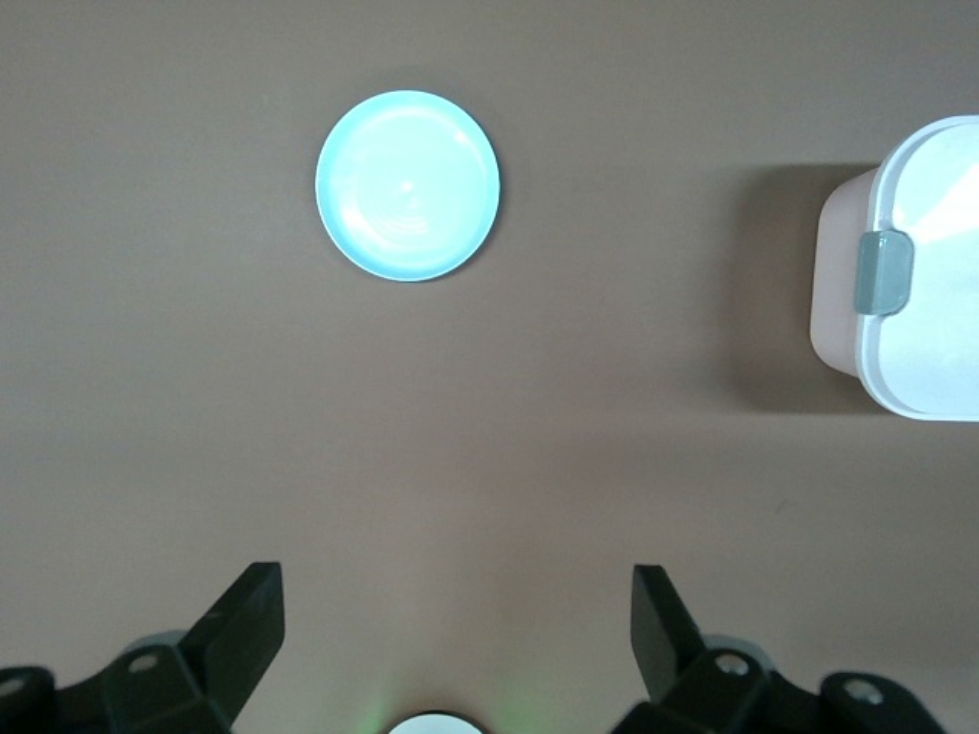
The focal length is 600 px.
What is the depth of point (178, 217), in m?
0.621
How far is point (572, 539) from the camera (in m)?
0.667
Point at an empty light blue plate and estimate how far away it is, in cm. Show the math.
Position in the image: (407, 185)
Edge pixels: (341, 119), (474, 252)
Size in the image = √((474 − 341)² + (252 − 119)²) = 188 px
Real size ≈ 18.6 cm
Distance from the camera = focal length × real size / size in the image = 600 × 18.6 / 188 = 59.4 cm
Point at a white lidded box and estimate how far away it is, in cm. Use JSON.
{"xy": [918, 338], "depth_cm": 46.8}
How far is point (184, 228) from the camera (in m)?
0.623
